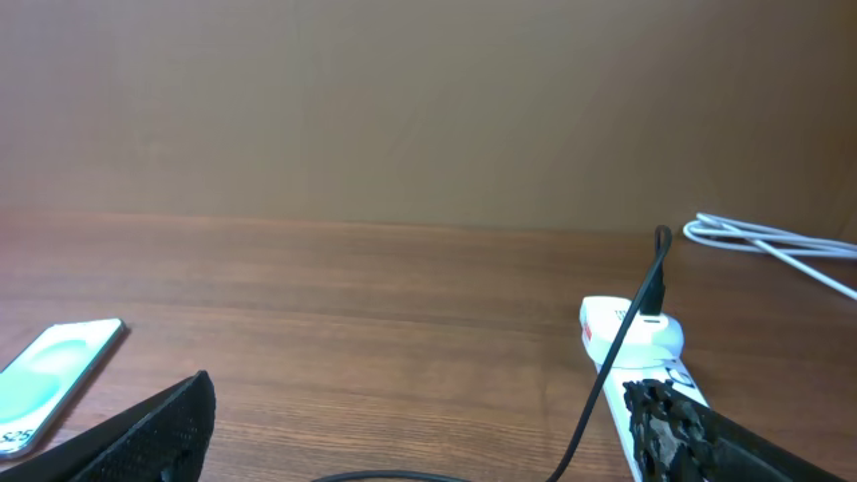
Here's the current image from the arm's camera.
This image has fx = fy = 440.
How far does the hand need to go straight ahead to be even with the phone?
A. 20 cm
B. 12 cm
A. 20 cm
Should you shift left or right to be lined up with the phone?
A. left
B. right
A. left
